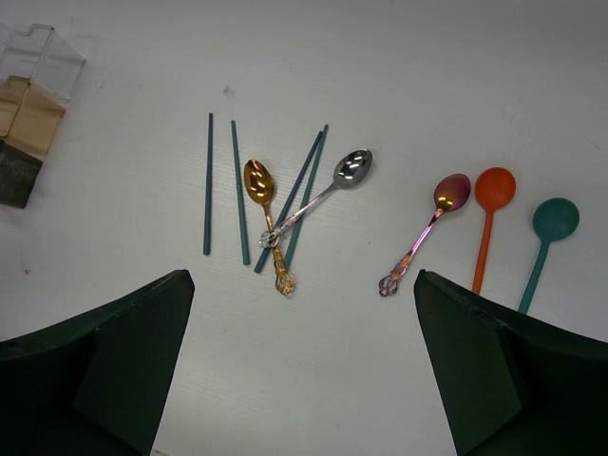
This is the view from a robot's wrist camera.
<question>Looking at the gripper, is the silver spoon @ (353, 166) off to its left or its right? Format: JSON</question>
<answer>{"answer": "right"}</answer>
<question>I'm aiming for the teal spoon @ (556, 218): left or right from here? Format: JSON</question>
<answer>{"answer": "right"}</answer>
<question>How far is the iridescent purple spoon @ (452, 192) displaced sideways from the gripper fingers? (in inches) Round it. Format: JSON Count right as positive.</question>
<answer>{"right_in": 6}</answer>
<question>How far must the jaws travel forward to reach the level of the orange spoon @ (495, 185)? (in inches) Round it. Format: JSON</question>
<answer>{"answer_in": 8}</answer>
